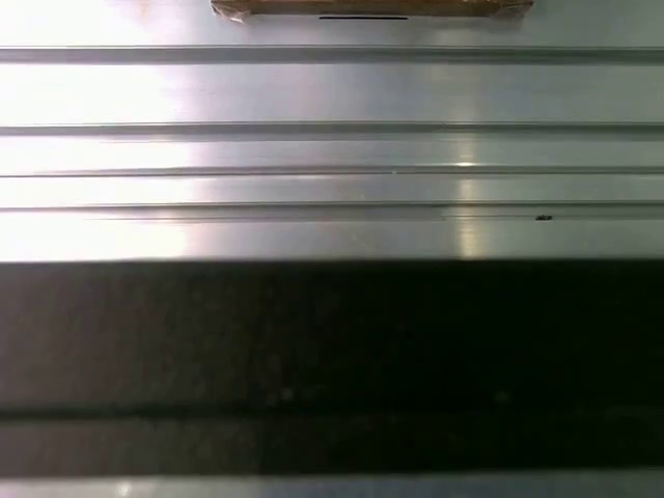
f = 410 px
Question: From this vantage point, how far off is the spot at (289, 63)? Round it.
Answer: Roughly 8 in.

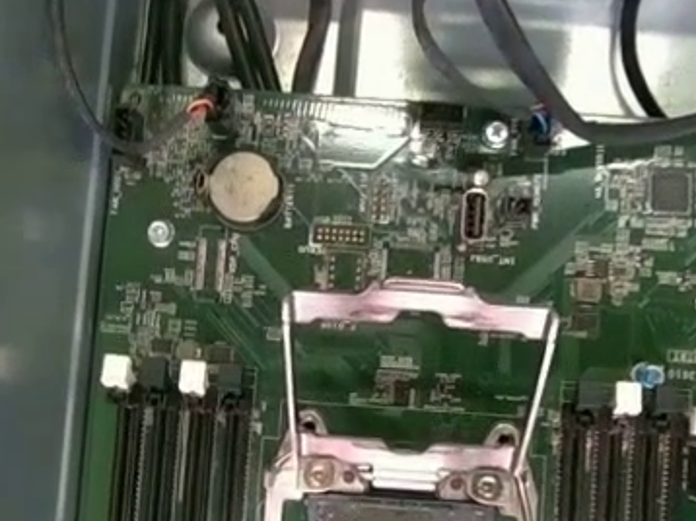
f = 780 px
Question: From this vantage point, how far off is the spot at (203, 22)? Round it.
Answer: Roughly 10 in.

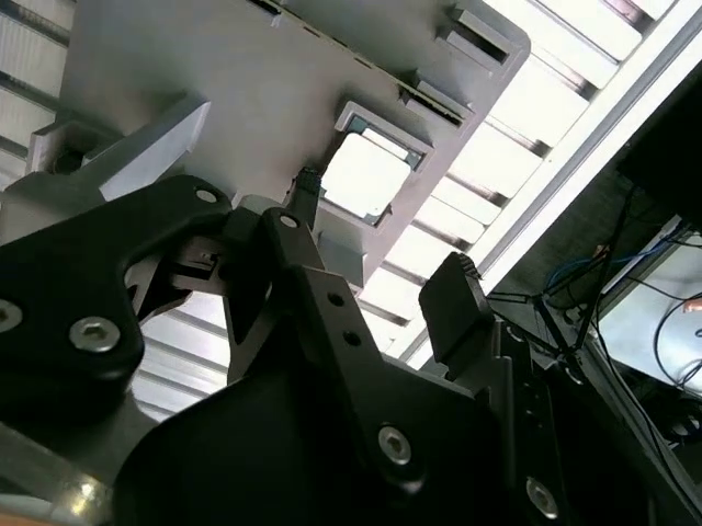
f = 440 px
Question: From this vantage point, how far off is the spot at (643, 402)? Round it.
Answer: Roughly 61 in.

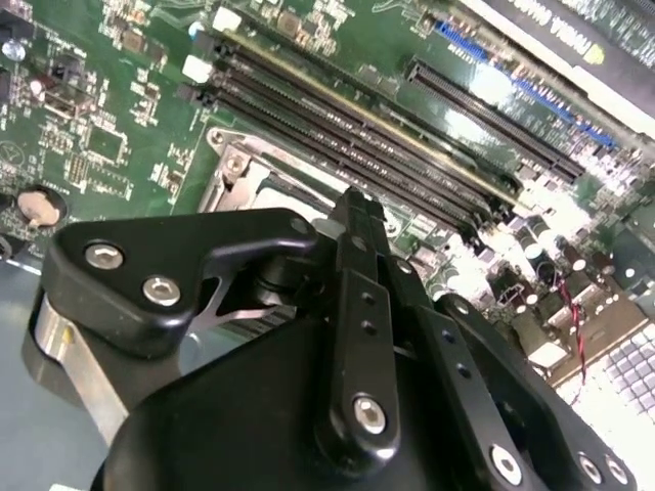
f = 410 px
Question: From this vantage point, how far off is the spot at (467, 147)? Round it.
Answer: Roughly 7 in.

